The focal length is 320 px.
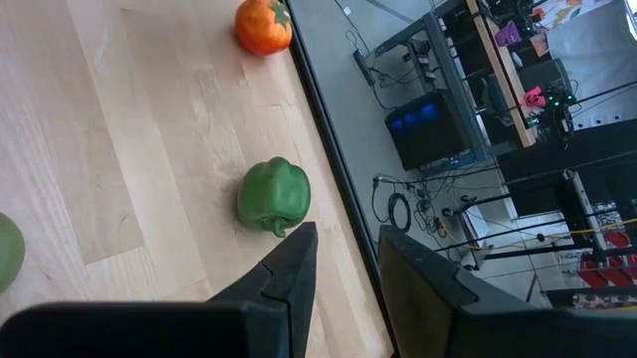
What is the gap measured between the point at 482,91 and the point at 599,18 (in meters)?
1.601

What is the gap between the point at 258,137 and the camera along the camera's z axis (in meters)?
0.433

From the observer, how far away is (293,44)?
1.763ft

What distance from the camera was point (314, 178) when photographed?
49.0cm

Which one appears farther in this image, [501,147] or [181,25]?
[501,147]

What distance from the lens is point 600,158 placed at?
336.4 cm

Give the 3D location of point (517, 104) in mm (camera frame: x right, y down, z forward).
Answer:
(1363, -530, 2235)

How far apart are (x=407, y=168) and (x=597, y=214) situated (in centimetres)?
136.5

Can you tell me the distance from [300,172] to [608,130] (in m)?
4.409

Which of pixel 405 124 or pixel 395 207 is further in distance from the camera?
pixel 405 124

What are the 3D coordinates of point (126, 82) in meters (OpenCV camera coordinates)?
(-0.199, -0.101, 0.326)

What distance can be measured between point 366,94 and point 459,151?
79.7 centimetres

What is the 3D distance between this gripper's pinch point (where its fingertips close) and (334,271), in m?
0.374

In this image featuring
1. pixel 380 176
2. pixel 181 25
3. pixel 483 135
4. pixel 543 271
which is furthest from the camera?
pixel 543 271

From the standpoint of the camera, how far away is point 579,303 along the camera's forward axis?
411.1cm

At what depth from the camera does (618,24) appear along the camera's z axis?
3.426 m

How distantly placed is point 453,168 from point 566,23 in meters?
2.742

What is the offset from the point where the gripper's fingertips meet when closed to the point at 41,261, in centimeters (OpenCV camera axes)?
(-22.3, 4.2, 13.2)

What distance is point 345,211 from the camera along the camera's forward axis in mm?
521

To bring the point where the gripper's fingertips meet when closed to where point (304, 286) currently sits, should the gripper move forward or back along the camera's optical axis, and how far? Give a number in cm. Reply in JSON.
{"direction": "back", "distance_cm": 3.4}

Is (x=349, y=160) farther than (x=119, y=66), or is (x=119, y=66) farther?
(x=349, y=160)

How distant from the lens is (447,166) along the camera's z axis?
8.237 feet

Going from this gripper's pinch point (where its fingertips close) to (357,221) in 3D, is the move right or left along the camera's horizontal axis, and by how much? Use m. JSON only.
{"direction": "right", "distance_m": 0.047}

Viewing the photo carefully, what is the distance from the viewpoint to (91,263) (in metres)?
0.263

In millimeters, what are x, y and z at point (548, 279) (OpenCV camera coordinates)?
(2955, 1295, 4154)

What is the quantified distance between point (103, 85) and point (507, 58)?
110.60 inches

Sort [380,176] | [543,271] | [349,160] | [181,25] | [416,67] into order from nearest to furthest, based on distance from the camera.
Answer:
[181,25], [349,160], [380,176], [416,67], [543,271]
